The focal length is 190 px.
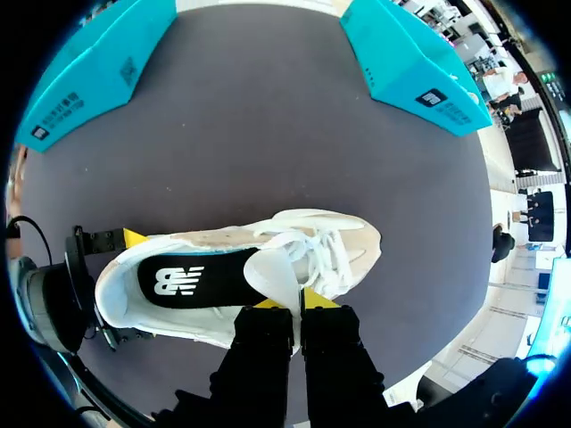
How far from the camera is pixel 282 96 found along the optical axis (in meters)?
0.224

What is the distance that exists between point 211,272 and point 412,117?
44.2 cm

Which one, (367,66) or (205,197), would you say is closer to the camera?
(205,197)

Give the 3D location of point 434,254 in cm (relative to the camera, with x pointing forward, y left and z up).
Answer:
(30.4, -27.8, -7.1)

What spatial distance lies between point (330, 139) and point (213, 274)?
0.222 metres

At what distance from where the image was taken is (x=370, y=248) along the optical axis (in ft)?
0.596

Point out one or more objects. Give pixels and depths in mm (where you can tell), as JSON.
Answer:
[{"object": "black insole", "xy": [192, 278], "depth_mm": 158}, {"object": "white tongue", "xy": [272, 272]}]

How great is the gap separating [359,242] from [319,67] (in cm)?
29.0

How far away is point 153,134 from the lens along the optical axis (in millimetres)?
175

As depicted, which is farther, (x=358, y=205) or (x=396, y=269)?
(x=396, y=269)

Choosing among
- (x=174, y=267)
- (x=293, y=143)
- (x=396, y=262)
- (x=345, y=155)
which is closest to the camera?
(x=174, y=267)

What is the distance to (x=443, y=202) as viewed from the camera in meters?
0.316

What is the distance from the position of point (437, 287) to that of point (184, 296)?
0.457 metres

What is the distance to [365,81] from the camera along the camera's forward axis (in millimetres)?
266

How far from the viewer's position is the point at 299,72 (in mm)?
232

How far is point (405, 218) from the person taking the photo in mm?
278

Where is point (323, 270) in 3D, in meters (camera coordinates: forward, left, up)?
(0.138, -0.019, -0.039)

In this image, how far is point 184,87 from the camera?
0.184 metres
